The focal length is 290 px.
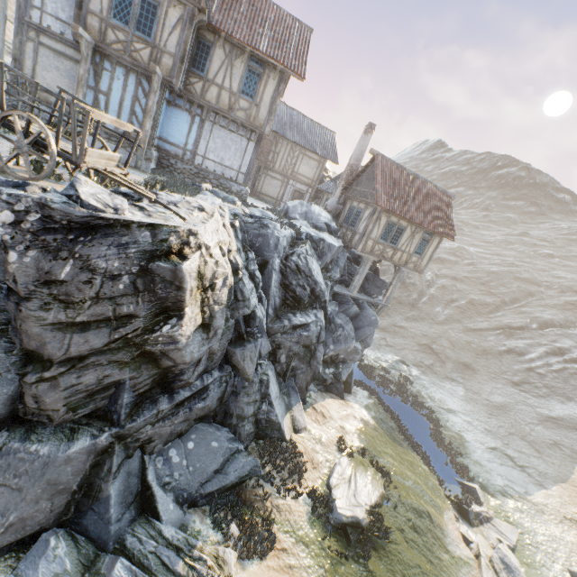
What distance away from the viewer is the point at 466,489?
53.4 ft

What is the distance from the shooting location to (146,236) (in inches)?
208

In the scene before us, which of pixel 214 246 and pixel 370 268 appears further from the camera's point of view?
pixel 370 268

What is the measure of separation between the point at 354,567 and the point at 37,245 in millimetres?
12173

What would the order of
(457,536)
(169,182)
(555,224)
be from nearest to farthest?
(169,182)
(457,536)
(555,224)

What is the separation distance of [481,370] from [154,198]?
34.7m

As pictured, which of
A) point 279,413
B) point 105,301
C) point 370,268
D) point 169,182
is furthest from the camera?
point 370,268

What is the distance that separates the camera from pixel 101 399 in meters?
6.05

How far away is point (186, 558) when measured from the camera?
688cm

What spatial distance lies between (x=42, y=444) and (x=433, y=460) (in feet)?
65.6

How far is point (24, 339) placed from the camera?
477 centimetres

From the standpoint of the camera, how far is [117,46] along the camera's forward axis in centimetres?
1185

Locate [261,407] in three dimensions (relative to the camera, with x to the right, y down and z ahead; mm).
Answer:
(-1008, 4380, 10578)

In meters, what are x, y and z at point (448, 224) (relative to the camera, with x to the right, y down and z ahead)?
(11.45, -4.61, 20.64)

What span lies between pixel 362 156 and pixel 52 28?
17.8m

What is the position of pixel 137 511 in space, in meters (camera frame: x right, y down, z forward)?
(-3.74, 5.53, 7.15)

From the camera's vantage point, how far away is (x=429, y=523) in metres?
12.3

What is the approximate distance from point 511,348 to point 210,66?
125ft

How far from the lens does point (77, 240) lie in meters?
4.69

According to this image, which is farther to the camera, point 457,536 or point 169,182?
point 457,536

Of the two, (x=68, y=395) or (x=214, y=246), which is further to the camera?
(x=214, y=246)

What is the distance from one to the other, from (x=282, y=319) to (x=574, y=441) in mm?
26681

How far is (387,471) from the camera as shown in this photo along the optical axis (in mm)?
13383
